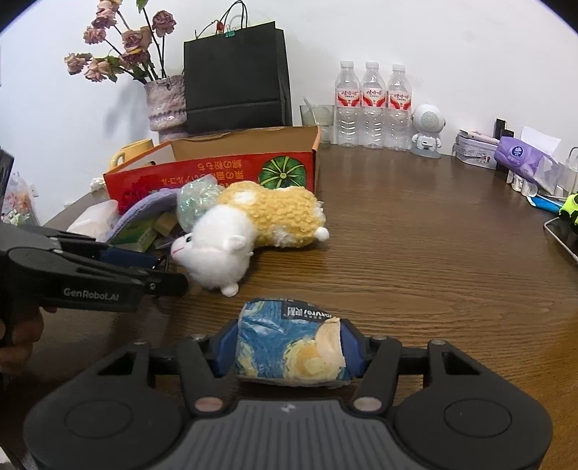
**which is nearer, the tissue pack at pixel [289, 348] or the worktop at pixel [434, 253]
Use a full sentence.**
From the camera's viewpoint, the closer of the tissue pack at pixel [289, 348] and the worktop at pixel [434, 253] is the tissue pack.

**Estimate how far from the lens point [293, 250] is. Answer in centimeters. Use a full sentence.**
In camera coordinates, point [293, 250] has a depth of 25.7 centimeters.

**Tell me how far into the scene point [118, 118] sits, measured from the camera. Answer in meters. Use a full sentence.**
In this image, the depth of point [118, 118] is roughly 0.782 meters.

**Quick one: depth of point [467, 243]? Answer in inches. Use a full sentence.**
The distance from the camera to point [467, 243] is 10.0 inches.

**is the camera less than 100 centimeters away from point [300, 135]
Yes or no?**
yes

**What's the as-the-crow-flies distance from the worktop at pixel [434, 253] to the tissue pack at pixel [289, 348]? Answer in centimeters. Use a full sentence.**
The worktop at pixel [434, 253] and the tissue pack at pixel [289, 348] are 19.4 centimeters apart.

